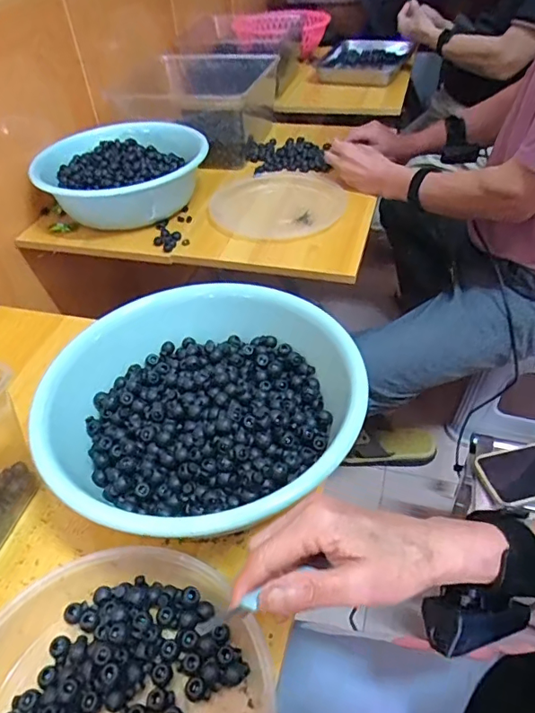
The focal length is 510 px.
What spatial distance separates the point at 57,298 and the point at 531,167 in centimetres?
91.5

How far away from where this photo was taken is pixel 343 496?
107.3 cm

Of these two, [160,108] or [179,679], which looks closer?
[179,679]

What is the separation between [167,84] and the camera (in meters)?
1.130

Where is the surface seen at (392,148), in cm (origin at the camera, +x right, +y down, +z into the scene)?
(24.9, -41.3, 100.7)

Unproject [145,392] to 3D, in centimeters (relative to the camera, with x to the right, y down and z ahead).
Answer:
(-12.9, 3.9, 53.8)

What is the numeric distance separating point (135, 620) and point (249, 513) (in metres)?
0.126

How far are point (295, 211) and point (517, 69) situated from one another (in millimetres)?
782

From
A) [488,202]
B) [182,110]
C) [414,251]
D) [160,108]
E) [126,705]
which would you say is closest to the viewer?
[126,705]

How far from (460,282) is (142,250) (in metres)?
0.538

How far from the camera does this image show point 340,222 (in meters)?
0.844

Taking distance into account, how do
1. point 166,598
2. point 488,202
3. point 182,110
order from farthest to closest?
point 182,110, point 488,202, point 166,598

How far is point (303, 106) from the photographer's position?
1.259 m

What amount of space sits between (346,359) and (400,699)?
0.968ft

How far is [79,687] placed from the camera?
362 mm

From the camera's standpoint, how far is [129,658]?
0.379 metres

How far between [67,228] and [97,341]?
42.8 cm

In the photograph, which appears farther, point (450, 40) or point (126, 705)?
point (450, 40)

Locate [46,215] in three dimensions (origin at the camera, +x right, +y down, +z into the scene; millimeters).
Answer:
(-415, -265, 949)

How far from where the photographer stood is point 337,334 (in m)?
0.522

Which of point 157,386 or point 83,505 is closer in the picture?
point 83,505

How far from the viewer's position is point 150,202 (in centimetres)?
85.7

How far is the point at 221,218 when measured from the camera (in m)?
0.864
